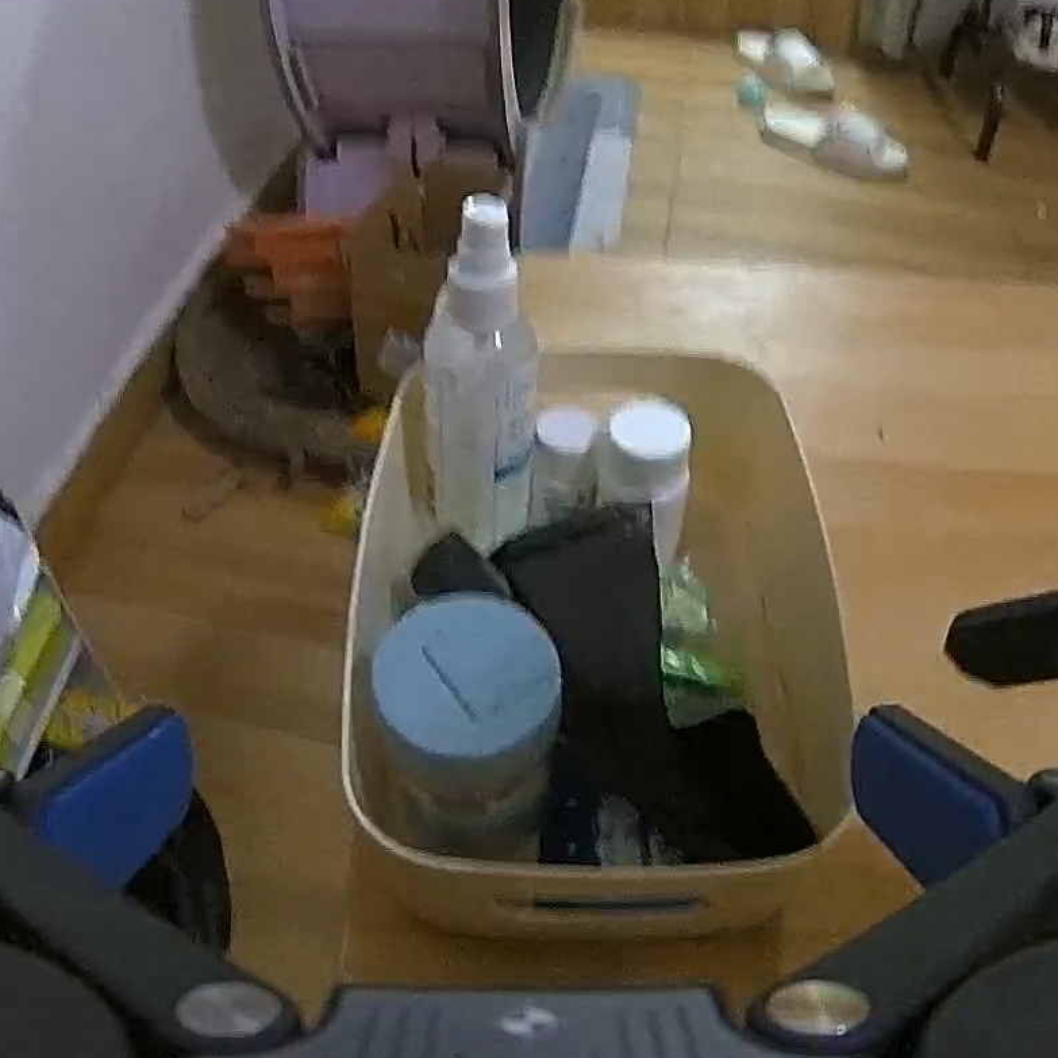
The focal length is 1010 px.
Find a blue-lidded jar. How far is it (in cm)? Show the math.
Pixel: (465, 677)
Edge pixels: (381, 726), (557, 726)
Apparent size = 557 − 381 = 176 px
True size ≈ 4.5 cm
Depth = focal length × true size / apparent size = 1010 × 4.5 / 176 = 25.8 cm
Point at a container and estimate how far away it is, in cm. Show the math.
Pixel: (645, 445)
Edge pixels: (598, 477), (688, 484)
Apparent size = √((688 − 598)² + (484 − 477)²) = 90 px
True size ≈ 3.2 cm
Depth = focal length × true size / apparent size = 1010 × 3.2 / 90 = 35.9 cm
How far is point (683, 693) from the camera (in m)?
0.32
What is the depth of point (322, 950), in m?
0.78
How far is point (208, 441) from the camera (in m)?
1.16
